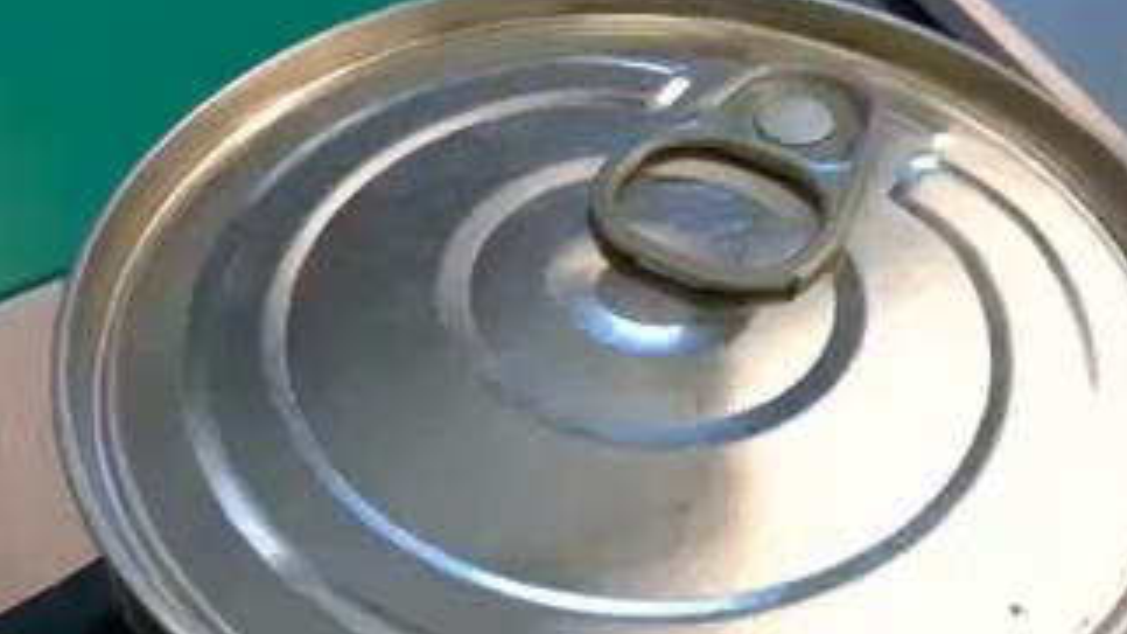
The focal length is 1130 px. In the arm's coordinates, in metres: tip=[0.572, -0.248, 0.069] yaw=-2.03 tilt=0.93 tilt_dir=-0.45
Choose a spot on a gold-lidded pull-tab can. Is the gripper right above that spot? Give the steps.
Gold-lidded pull-tab can: at (659, 408)
Where the gripper would land: (619, 568)
Gap right in the picture ≈ 0.001 m
Gap up in the picture ≈ 0.000 m
Picture right, in the arm's axes = (cos(yaw), sin(yaw)) = (cos(-2.03), sin(-2.03)) = (-0.443, -0.896)
Picture up, in the arm's axes = (-sin(yaw), cos(yaw)) = (0.896, -0.443)
Move = gap right · picture right + gap up · picture up = 0.001 · (-0.443, -0.896) + 0.000 · (0.896, -0.443) = (0.000, -0.001) m
New position = tip + move = (0.572, -0.248) + (0.000, -0.001) = (0.572, -0.249) m
Length of the move = √(0.000² + (-0.001)²) = 0.001 m
Lined up (within 0.02 m)? 0.001 < 0.02, so yes
